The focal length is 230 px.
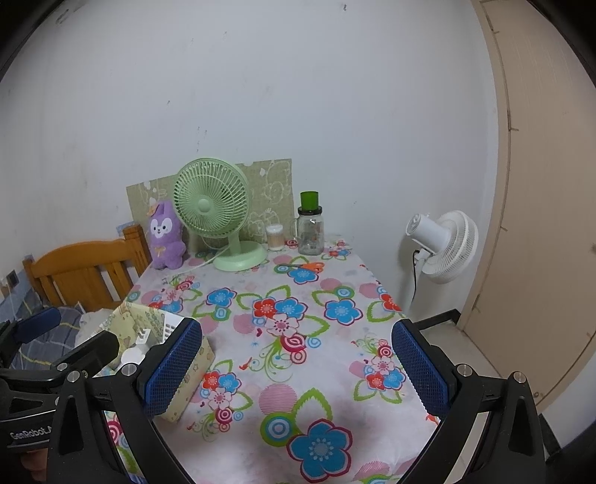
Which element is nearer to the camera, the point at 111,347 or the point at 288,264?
the point at 111,347

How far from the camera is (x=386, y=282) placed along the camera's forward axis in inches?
38.44

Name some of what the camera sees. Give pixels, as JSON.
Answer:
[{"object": "box", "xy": [186, 380]}]

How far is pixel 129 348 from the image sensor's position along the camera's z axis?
0.338m

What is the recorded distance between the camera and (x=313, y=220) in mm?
649

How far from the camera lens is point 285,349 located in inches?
15.10

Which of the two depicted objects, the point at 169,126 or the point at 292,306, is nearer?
the point at 292,306

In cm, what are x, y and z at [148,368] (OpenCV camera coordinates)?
(-5.6, 4.4, 6.6)

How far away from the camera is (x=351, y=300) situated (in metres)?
0.492

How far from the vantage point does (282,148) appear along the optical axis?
0.672 metres

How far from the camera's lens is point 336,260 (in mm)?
657

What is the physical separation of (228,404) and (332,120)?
787mm

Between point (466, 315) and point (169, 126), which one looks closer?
point (169, 126)

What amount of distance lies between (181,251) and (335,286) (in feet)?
1.594

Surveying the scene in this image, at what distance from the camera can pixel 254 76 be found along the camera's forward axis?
0.544 m

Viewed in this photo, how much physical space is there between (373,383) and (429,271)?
585mm

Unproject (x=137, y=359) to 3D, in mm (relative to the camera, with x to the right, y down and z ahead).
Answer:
(-295, 194, 317)

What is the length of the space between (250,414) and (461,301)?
56.08 inches
